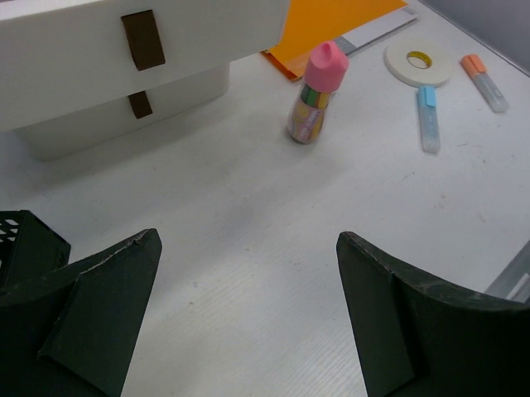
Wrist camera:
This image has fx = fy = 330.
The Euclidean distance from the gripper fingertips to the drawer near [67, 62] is seventeen centimetres.
